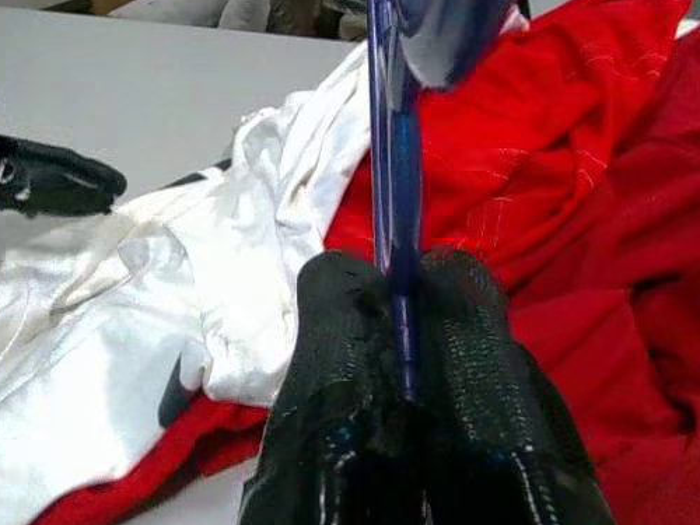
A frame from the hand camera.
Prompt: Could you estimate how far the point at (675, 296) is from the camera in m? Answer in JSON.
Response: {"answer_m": 0.243}

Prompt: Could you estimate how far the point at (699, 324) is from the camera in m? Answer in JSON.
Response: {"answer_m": 0.236}

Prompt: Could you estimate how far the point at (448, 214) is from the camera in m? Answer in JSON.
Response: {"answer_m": 0.256}

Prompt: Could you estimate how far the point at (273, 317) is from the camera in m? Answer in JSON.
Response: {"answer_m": 0.226}

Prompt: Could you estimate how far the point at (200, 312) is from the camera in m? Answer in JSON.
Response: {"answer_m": 0.240}

